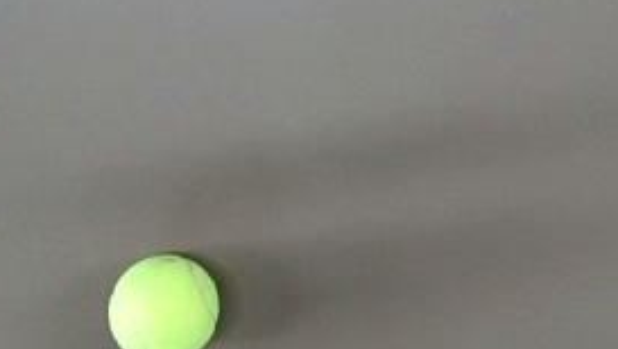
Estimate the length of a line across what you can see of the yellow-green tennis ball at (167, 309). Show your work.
True size ~ 6.5 cm
Endpoints: (109, 309), (218, 309)
Size in the image = 218 - 109 = 109 px
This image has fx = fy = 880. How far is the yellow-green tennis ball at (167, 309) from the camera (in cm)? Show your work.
Distance from the camera = focal length * true size / size in the image = 880 * 6.5 / 109 = 52.5 cm
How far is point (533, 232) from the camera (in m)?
0.57
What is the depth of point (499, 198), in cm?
56.9
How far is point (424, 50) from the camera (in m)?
0.55
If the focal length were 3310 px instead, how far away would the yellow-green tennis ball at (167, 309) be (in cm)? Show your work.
Distance from the camera = focal length * true size / size in the image = 3310 * 6.5 / 109 = 197.4 cm
